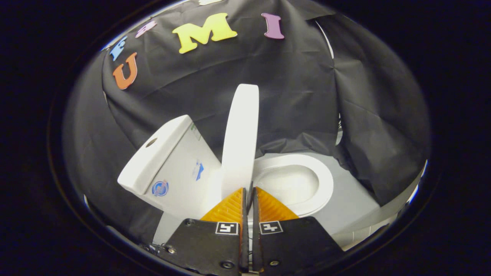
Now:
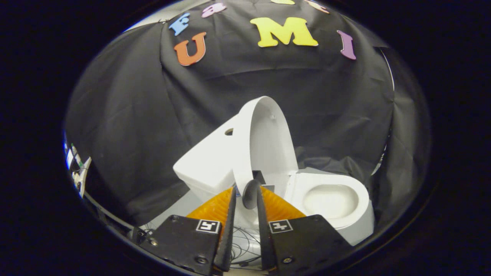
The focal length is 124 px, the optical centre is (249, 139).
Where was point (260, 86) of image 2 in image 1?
[190, 90]
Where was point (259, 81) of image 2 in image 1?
[187, 85]
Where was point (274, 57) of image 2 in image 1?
[196, 59]
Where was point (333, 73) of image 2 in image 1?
[259, 57]
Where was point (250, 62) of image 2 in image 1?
[175, 70]
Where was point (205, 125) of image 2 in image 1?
hidden
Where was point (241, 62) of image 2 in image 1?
[168, 73]
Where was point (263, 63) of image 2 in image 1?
[187, 68]
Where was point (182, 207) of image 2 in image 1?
[170, 223]
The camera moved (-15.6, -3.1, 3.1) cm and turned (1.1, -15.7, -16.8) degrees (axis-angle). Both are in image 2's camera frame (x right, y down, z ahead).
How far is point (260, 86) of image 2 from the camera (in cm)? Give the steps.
In image 1: (190, 90)
Lens distortion: too large to triangulate
Estimated depth: about 77.4 cm
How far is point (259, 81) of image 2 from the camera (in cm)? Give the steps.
In image 1: (187, 85)
Lens distortion: too large to triangulate
Estimated depth: about 74.8 cm
